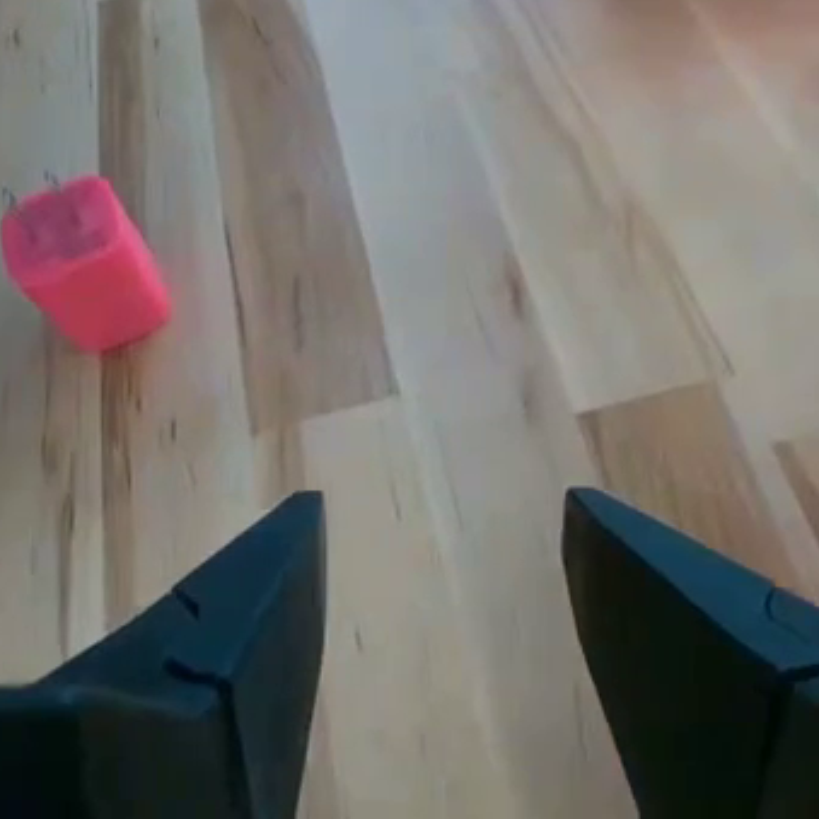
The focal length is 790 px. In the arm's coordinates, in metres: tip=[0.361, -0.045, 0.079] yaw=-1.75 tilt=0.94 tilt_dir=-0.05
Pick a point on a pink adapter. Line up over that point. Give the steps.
Pink adapter: at (83, 271)
Where the gripper would land: (500, 665)
Error right in the picture: about -0.103 m
Error up in the picture: about 0.099 m
Picture right, in the arm's axes = (cos(yaw), sin(yaw)) = (cos(-1.75), sin(-1.75)) = (-0.178, -0.984)
Picture up, in the arm's axes = (-sin(yaw), cos(yaw)) = (0.984, -0.178)
Move = error right * picture right + error up * picture up = -0.103 * (-0.178, -0.984) + 0.099 * (0.984, -0.178) = (0.116, 0.084) m
Goal = tip + move = (0.361, -0.045) + (0.116, 0.084) = (0.477, 0.039) m
Length of the move = sqrt(0.116^2 + 0.084^2) = 0.143 m
Lined up already (within 0.02 m)? 0.143 >= 0.02, so no
